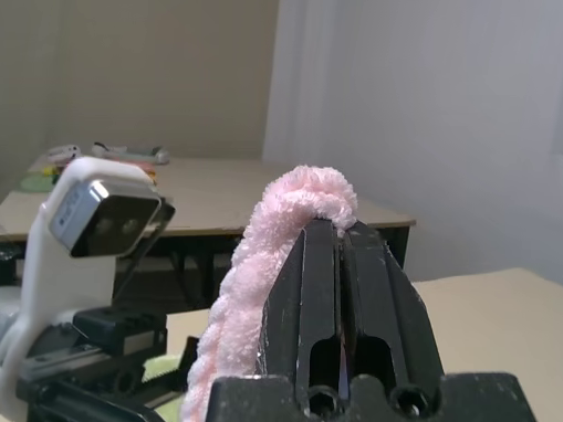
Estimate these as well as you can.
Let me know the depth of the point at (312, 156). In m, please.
~2.4m.
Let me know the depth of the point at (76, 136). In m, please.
~2.1m.
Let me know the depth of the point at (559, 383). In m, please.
~0.6m.
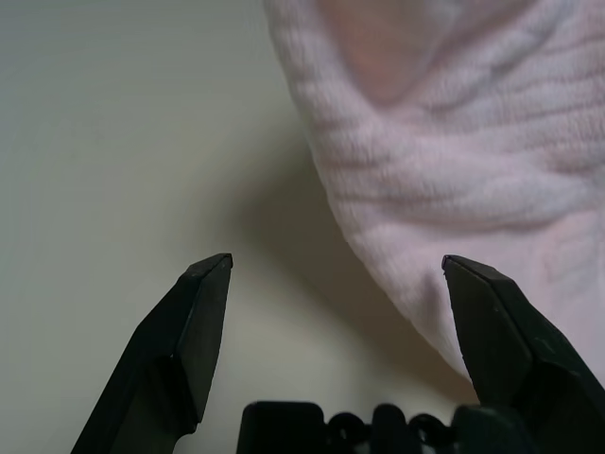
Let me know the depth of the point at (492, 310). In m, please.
~0.1m.
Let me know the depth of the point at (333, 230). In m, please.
~0.2m.
